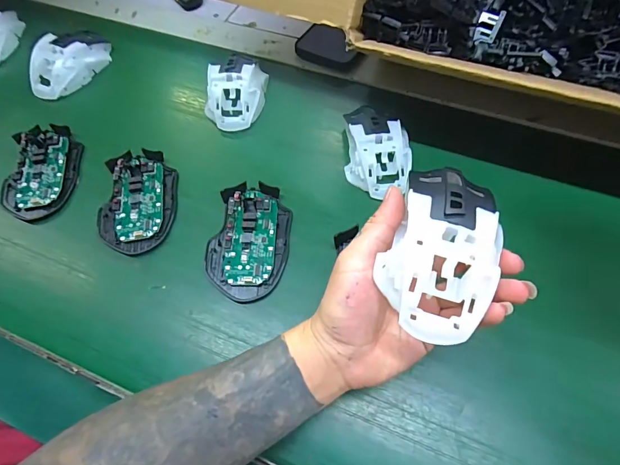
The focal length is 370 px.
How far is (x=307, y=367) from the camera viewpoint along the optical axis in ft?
0.779

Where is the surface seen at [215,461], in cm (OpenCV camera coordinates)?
(-5.8, 14.1, 22.8)

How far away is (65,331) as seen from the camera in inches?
12.82

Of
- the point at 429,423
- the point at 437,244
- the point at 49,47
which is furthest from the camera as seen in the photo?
the point at 49,47

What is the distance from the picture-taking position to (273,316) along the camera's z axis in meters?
0.323

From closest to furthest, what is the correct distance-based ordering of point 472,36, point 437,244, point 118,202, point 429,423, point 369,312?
point 437,244 < point 369,312 < point 429,423 < point 472,36 < point 118,202

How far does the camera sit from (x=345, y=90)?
18.94 inches

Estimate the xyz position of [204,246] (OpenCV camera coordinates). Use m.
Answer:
(-0.100, 0.013, 0.354)

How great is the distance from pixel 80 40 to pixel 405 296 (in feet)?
1.675

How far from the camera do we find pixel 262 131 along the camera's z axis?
436 millimetres

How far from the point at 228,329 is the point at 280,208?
0.126 metres

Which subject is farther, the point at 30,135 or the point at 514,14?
the point at 30,135

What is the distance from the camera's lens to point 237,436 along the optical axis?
23.1 centimetres

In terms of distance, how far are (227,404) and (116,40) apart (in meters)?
0.517

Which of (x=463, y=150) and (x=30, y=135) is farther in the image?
(x=463, y=150)

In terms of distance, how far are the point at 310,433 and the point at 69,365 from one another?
20.9cm

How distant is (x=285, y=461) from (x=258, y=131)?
33.2 cm

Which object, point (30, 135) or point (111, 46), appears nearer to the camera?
point (30, 135)

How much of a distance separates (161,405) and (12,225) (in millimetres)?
276

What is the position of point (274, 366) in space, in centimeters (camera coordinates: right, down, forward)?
(-2.3, 8.6, 23.8)

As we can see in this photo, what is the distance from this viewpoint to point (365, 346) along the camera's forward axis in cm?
23.5

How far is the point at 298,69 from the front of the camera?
481mm

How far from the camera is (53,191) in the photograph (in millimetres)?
389
